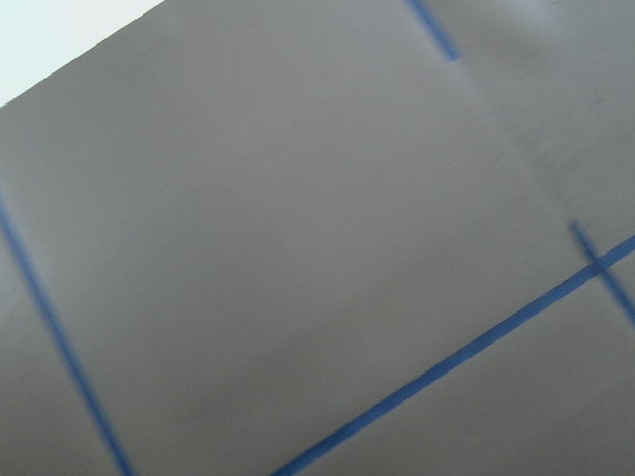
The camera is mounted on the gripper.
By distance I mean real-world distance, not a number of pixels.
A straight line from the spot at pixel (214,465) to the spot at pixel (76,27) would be 16 inches long.
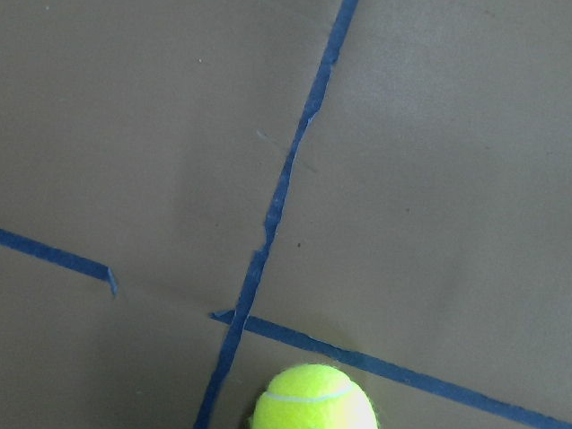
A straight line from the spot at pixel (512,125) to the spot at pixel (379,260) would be 5 inches long.
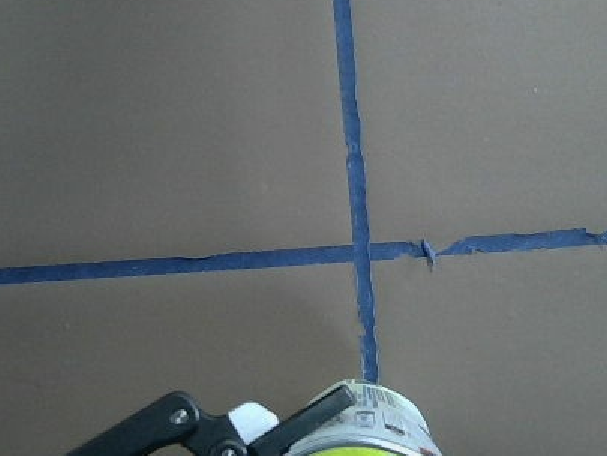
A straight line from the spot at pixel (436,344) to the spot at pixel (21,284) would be 10 inches long.
